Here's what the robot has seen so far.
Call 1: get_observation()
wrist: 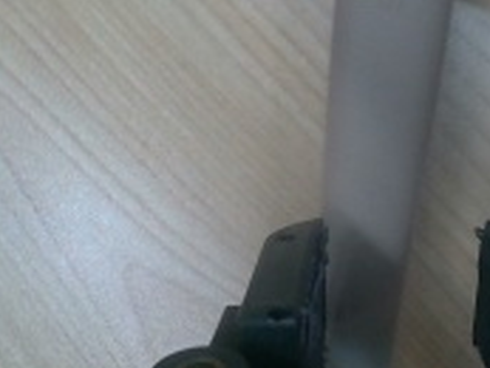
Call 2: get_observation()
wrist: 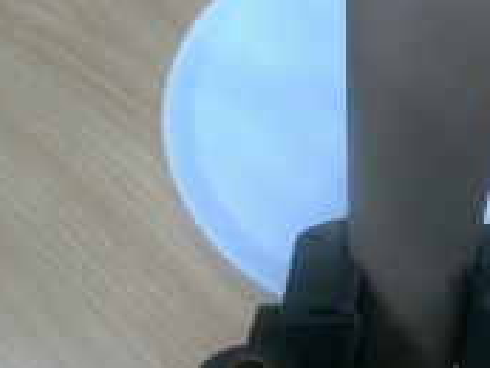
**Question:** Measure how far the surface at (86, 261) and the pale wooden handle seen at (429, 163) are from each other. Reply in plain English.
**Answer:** Approximately 205 mm.

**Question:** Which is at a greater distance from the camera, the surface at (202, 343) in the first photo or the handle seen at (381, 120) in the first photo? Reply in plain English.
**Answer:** Probably the surface at (202, 343) in the first photo.

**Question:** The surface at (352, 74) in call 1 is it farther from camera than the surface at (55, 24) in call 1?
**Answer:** nope

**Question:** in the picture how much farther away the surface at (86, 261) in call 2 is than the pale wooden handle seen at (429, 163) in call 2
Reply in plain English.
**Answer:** Just about 184 mm.

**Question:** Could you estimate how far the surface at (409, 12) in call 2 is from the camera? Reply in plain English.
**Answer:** Roughly 63 mm.

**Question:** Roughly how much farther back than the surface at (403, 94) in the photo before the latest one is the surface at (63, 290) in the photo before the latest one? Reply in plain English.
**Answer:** It's 31 mm farther away.

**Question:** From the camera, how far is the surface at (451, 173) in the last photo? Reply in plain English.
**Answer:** Maybe 71 mm.

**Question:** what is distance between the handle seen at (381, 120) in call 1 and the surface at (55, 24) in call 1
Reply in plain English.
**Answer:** About 88 mm apart.

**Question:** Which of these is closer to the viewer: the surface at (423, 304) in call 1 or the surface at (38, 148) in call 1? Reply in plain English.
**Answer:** The surface at (423, 304) in call 1 is closer to the camera.

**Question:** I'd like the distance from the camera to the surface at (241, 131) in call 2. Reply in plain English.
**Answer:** The surface at (241, 131) in call 2 sits about 266 mm away.

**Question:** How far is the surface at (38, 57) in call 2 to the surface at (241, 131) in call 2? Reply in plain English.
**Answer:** ~112 mm

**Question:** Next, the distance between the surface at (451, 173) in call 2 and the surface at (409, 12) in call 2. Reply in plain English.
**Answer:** Close to 20 mm.

